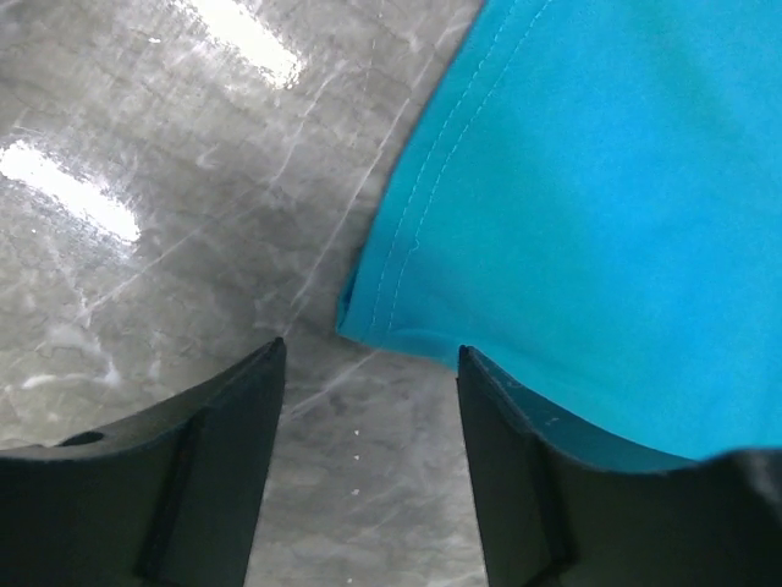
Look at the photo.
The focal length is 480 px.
Should the end effector go left or right so it's aligned with the cloth @ (577, 226)?
[a] right [b] left
Answer: a
What advance is still needed to bring the fingertips level with the cloth @ (577, 226)?
[a] 2.4 cm [b] 1.3 cm [c] 4.6 cm [d] 0.7 cm
Answer: c
